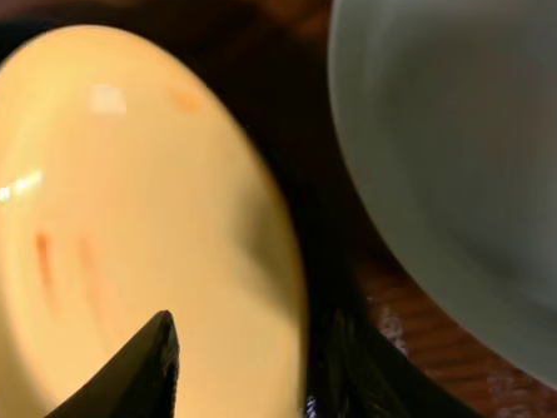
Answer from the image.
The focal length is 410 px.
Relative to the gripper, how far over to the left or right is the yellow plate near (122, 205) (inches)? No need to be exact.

left 2 in

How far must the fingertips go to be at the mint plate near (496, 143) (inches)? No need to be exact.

4 in

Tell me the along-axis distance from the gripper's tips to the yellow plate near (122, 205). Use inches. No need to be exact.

3 in

